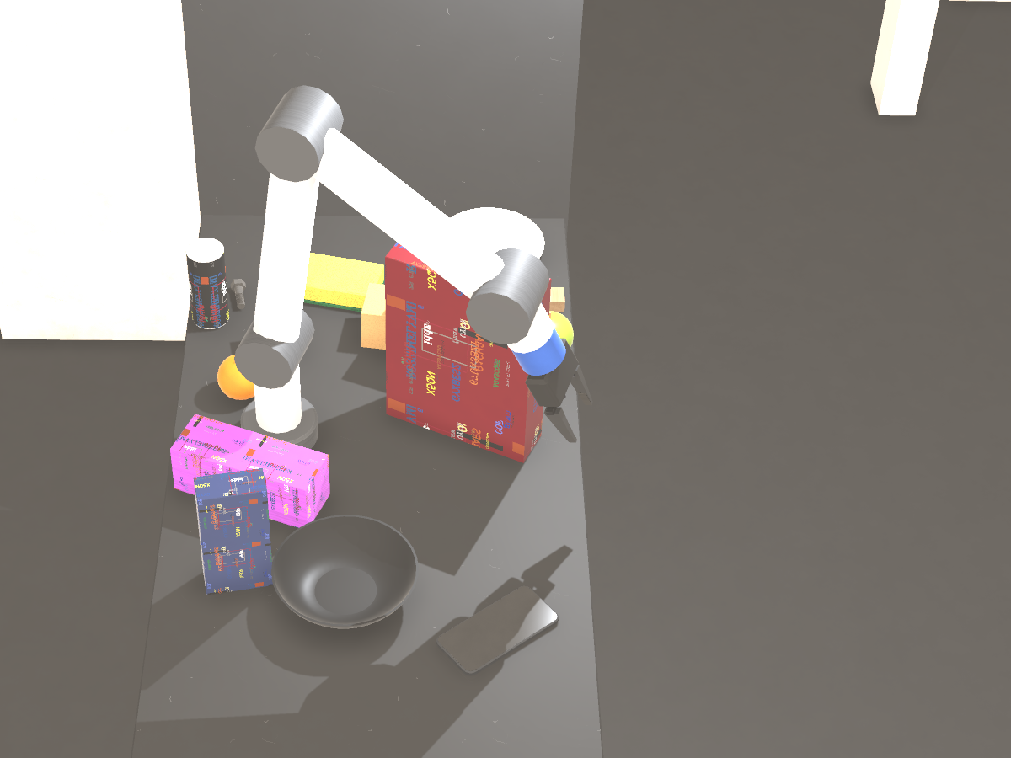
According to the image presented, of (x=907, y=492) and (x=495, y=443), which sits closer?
(x=495, y=443)

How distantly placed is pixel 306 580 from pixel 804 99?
2.705 meters

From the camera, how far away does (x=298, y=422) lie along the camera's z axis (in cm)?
275.7

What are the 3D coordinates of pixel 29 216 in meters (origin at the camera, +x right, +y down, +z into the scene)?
(-0.931, -0.317, 4.016)

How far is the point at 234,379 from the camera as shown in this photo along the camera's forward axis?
9.178ft

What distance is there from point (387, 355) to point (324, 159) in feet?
1.385

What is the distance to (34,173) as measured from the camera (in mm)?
3943

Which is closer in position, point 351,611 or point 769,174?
point 351,611

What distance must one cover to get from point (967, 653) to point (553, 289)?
1.235 meters

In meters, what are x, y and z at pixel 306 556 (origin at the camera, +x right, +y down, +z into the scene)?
(-0.254, 0.226, 2.613)

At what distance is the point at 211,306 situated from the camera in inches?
114.39

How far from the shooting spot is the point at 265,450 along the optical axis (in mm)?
2664

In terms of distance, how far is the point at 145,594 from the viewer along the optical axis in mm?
3764

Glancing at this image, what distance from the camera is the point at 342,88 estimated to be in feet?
9.995

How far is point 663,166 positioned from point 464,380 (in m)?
2.126

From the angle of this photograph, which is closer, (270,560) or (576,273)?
(270,560)

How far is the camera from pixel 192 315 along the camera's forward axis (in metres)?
2.939
